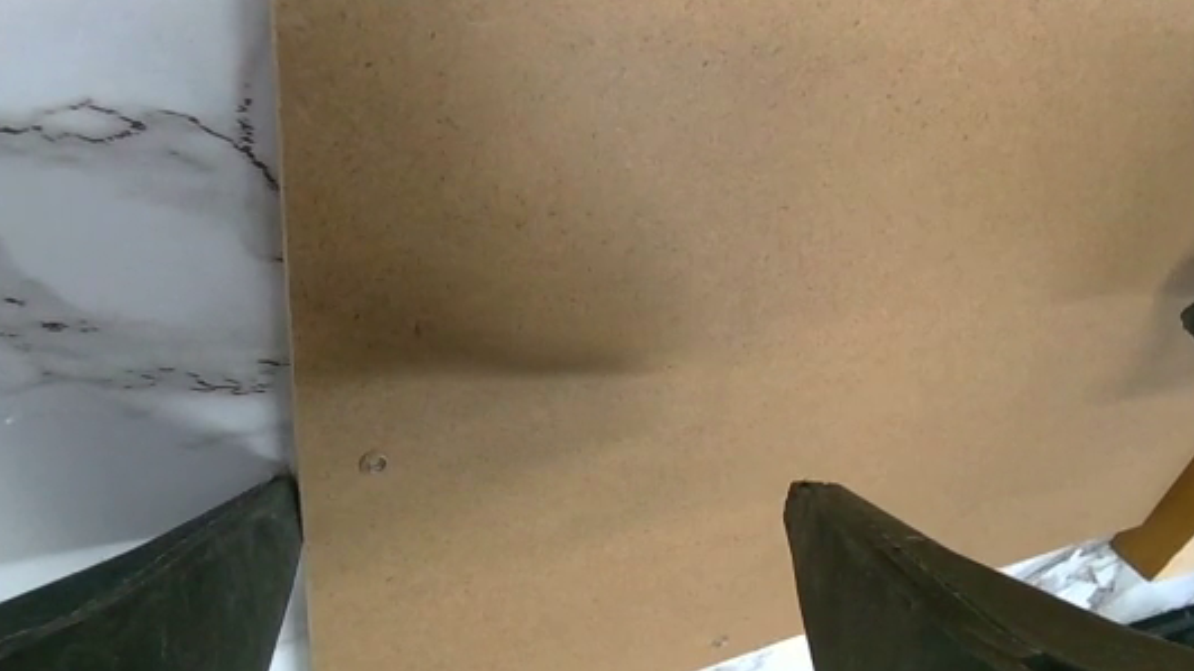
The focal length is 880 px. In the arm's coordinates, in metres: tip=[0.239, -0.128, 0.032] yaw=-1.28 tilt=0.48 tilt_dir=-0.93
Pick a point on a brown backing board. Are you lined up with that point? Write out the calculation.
Brown backing board: pixel (723, 171)
Going straight down, the gripper lands at: (512, 443)
Gap right in the picture ≈ 0.038 m
Gap up in the picture ≈ 0.046 m
Picture right, in the arm's axes = (cos(yaw), sin(yaw)) = (cos(-1.28), sin(-1.28)) = (0.287, -0.958)
Picture up, in the arm's axes = (-sin(yaw), cos(yaw)) = (0.958, 0.287)
Move = gap right × picture right + gap up × picture up = 0.038 × (0.287, -0.958) + 0.046 × (0.958, 0.287) = (0.055, -0.023) m
Goal = tip + move = (0.239, -0.128) + (0.055, -0.023) = (0.294, -0.151) m
Distance to move = √(0.055² + (-0.023)²) = 0.060 m
Lined up (within 0.02 m)? 0.060 ≥ 0.02, so no
